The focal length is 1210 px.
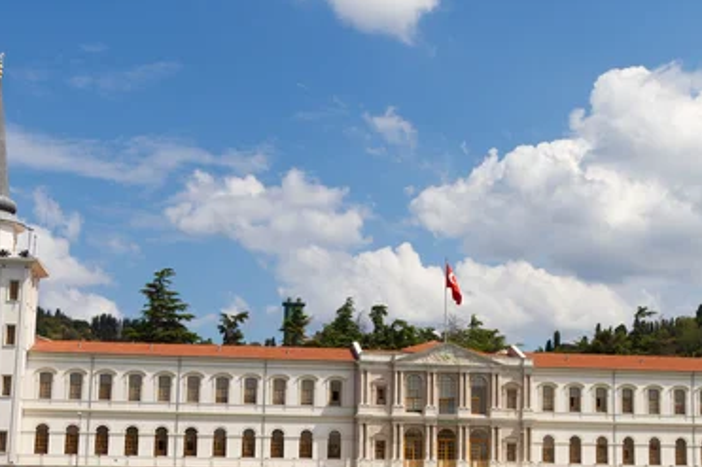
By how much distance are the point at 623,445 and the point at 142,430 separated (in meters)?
28.9

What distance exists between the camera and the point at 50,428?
70.4 m

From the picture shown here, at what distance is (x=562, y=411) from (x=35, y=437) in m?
31.3

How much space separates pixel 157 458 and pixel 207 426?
3.33 m

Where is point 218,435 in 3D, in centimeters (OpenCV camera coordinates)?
(-776, 1189, 7159)

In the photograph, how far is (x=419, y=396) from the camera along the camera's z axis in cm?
7261

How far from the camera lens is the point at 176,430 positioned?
71.2 meters

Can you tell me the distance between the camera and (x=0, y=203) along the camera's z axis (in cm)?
7251

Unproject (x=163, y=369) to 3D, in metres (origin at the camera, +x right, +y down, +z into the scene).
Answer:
(-10.96, 7.99, 71.69)

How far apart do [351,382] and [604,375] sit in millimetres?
15738

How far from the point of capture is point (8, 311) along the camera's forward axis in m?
70.3

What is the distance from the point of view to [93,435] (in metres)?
70.5

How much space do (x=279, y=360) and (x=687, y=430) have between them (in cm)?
2543

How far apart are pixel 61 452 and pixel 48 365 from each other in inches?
201

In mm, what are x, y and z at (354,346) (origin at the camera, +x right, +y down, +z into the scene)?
(237, 6950, 74286)

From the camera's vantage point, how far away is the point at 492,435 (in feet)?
236

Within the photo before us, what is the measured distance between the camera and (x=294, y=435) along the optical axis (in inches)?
2825

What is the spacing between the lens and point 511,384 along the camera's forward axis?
73.0 metres
